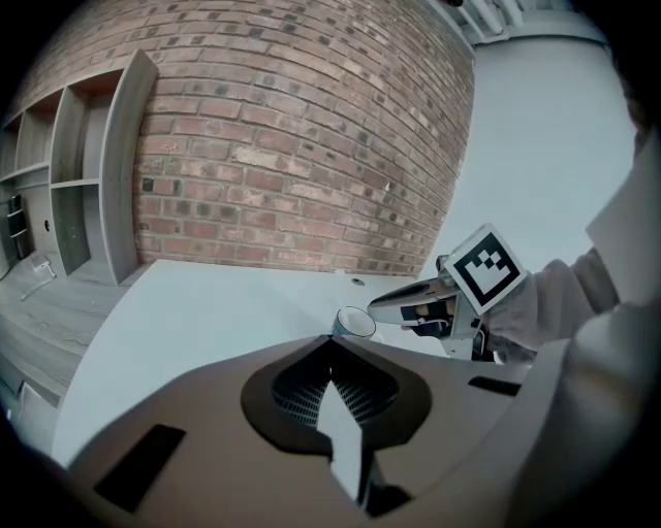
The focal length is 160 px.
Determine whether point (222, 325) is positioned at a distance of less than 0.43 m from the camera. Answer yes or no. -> yes
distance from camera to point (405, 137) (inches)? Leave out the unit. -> 18.9
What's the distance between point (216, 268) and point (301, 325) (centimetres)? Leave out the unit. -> 32.0
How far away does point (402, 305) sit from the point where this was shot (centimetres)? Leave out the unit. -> 17.8
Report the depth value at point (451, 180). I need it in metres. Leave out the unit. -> 0.681
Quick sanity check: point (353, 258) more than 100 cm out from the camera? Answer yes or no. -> no
